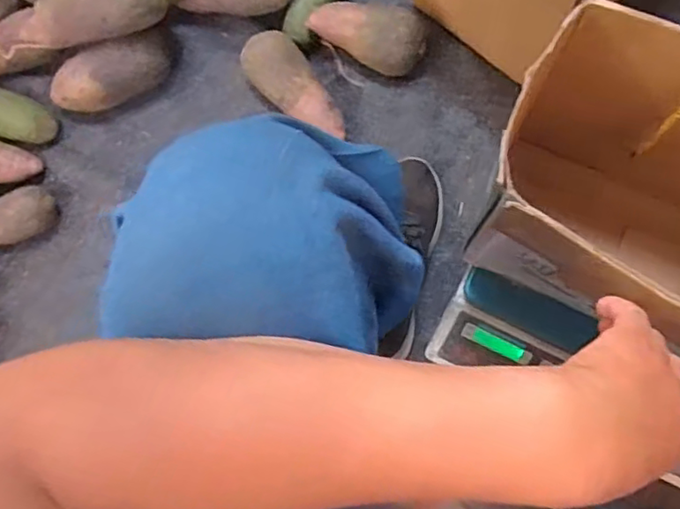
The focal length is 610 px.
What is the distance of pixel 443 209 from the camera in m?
0.725

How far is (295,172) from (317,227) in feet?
0.082

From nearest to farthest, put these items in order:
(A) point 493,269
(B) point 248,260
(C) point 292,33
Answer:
(B) point 248,260
(A) point 493,269
(C) point 292,33

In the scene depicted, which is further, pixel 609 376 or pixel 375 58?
pixel 375 58

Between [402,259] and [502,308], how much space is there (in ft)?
1.084

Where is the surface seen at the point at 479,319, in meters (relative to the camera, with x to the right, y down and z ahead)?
(0.146, 0.066, 0.623)

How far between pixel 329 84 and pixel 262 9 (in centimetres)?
11.9

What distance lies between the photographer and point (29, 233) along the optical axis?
2.623 ft

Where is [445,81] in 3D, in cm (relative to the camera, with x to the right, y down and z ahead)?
(13.6, -22.1, 74.9)

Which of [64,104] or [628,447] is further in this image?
[64,104]

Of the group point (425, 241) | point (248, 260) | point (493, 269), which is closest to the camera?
point (248, 260)

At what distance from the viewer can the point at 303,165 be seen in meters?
0.259

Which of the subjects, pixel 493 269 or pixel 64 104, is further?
pixel 64 104

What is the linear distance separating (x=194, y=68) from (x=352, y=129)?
0.767 feet

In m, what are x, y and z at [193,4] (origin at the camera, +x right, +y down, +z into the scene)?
(-0.180, -0.311, 0.752)

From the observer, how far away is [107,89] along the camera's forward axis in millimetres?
740

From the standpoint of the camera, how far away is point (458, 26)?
692 millimetres

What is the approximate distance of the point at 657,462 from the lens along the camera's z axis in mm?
264

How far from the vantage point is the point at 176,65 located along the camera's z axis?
0.805m

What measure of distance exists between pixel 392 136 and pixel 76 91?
15.03 inches

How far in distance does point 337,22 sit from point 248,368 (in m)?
0.560

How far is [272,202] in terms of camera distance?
24.7cm

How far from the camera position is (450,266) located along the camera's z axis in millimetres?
719
